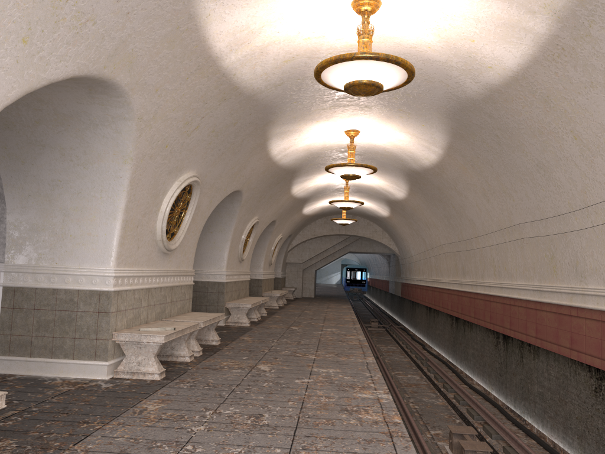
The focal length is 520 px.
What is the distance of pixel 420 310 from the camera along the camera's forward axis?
19.5m

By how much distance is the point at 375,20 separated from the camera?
18.6 ft

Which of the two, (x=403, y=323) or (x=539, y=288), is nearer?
(x=539, y=288)

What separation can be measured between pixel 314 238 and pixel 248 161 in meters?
15.8

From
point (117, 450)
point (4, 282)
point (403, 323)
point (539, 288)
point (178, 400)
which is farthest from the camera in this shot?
point (403, 323)

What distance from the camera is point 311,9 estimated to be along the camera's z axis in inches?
210

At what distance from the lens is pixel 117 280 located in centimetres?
603

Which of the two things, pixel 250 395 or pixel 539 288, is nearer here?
pixel 250 395

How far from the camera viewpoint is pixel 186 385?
5.65 m

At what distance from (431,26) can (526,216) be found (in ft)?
12.3

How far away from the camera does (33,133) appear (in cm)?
550

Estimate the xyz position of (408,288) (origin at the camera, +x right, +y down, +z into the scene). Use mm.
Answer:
(4521, 2632, 22334)

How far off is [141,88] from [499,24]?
351 centimetres

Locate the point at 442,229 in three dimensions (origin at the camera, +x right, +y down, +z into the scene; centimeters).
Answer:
(368, 7, 1381)

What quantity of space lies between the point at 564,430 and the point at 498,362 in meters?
2.98

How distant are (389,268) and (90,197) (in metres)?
25.9

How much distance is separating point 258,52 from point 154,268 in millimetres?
3263

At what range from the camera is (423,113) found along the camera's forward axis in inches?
325

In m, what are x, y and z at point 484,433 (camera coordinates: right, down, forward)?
(2.73, 3.09, 7.87)

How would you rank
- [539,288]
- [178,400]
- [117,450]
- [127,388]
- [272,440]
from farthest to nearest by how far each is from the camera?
[539,288]
[127,388]
[178,400]
[272,440]
[117,450]

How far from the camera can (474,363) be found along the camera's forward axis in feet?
38.8

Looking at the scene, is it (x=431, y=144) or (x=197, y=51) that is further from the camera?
(x=431, y=144)

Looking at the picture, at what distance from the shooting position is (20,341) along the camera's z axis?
233 inches
